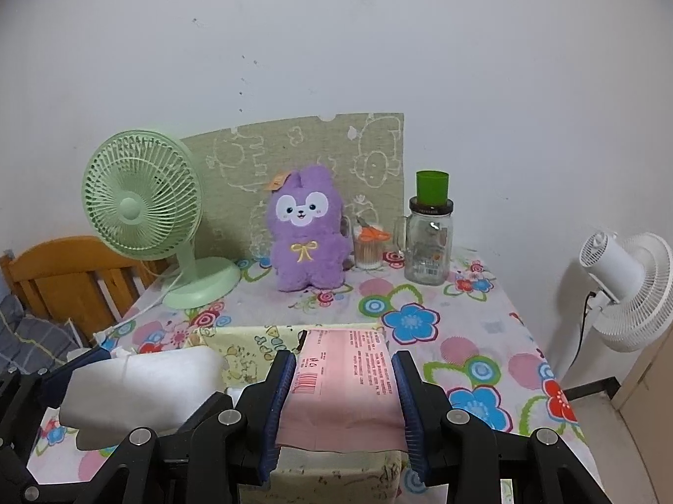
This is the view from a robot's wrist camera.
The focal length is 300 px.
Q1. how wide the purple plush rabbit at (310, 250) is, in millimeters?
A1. 117 mm.

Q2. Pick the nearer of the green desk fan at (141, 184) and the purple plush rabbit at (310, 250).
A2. The green desk fan.

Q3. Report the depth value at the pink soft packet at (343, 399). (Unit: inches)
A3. 3.7 in.

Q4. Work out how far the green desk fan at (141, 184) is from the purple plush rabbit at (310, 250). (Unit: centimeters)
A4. 28.7 cm.

